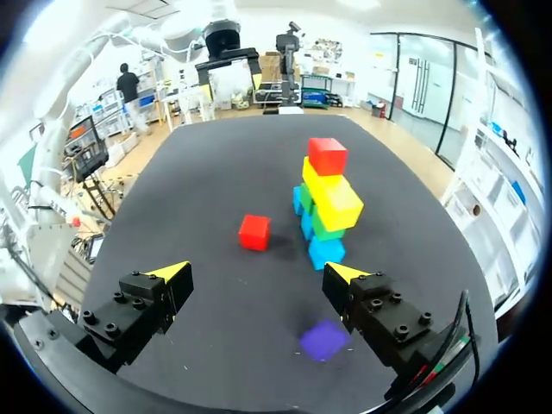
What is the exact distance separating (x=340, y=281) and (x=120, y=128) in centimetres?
502.4

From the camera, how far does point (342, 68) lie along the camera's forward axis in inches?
128.54

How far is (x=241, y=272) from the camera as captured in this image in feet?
0.645

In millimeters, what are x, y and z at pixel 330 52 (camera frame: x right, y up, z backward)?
(1546, 3500, -2987)

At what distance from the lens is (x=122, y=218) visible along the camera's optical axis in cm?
26.6

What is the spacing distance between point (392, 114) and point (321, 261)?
4890mm

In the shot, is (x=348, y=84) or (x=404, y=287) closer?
(x=404, y=287)

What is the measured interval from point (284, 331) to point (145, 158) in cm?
273.0

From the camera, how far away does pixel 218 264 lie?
0.673 feet

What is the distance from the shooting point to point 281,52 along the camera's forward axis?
71.24 inches

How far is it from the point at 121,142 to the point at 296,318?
11.163 ft

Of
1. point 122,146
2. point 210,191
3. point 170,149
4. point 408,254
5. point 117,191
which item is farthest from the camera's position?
point 122,146

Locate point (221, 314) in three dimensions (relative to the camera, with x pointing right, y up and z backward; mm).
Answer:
(-45, -117, -159)

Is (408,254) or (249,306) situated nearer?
(249,306)

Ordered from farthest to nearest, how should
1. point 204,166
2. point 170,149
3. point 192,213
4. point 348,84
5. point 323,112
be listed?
point 348,84 > point 323,112 > point 170,149 > point 204,166 > point 192,213

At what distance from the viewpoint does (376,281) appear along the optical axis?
0.063 metres

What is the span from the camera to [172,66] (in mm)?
2607

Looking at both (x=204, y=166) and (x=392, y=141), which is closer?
(x=204, y=166)

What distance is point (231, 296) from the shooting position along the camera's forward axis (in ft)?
0.575

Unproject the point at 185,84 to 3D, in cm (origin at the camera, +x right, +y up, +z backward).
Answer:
(-103.2, 153.9, -186.5)

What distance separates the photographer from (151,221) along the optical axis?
260 millimetres

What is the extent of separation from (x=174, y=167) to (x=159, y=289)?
372 millimetres

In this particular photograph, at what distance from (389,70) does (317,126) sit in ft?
14.905
